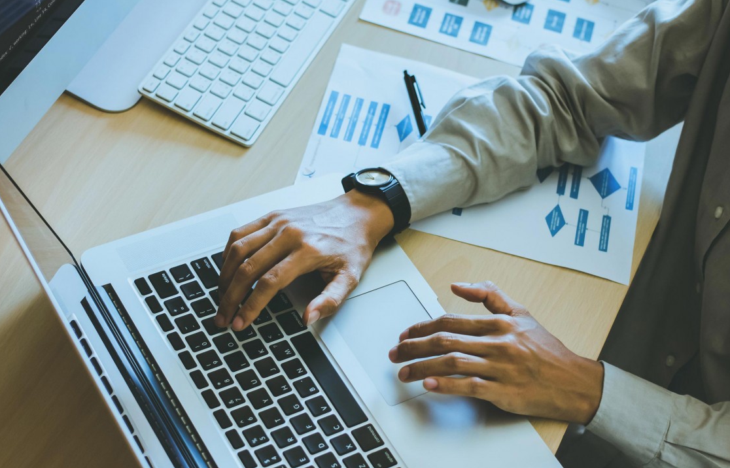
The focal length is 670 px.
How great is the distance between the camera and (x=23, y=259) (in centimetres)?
73

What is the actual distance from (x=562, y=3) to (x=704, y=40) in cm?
27

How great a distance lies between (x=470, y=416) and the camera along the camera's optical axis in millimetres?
642

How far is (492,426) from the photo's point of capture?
639mm

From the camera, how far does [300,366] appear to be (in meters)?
0.65

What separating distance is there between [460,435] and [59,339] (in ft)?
1.35

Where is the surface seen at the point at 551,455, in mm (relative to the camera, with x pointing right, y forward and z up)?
(175, 629, -207)

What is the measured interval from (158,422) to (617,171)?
0.64 meters

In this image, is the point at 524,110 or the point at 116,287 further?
the point at 524,110

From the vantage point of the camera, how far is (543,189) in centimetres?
85

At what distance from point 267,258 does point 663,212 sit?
1.66 feet

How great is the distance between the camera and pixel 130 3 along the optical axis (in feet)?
2.58

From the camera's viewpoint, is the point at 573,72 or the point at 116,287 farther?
the point at 573,72

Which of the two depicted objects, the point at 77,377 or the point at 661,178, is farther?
the point at 661,178

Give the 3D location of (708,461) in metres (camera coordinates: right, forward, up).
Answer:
(0.36, 0.70, -0.24)

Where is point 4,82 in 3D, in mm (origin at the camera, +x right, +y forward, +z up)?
(-346, 648, 145)

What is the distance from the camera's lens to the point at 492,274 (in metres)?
0.77

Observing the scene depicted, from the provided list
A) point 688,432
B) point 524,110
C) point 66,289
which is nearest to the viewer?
point 66,289

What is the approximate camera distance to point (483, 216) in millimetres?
816

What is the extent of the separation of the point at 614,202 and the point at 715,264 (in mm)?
144

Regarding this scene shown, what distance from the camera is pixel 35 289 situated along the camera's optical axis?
0.71 m

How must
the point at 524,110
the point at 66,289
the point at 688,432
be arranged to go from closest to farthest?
1. the point at 66,289
2. the point at 688,432
3. the point at 524,110

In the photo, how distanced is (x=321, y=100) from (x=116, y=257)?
34cm
